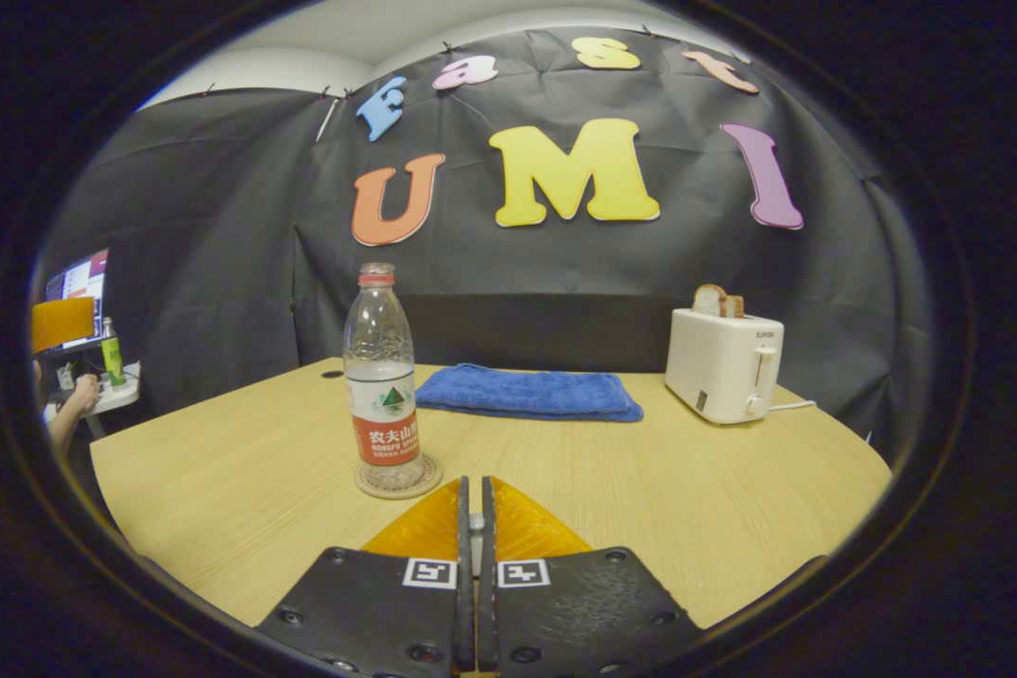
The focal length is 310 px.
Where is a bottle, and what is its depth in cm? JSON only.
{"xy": [378, 342], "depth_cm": 21.7}
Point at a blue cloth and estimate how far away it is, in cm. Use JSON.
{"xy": [474, 389], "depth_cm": 46.4}
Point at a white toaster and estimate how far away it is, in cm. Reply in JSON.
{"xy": [725, 349], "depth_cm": 30.6}
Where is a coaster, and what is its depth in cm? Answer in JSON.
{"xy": [432, 476], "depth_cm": 27.8}
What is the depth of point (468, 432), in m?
0.39
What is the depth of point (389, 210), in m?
0.70
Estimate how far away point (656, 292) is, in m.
0.50
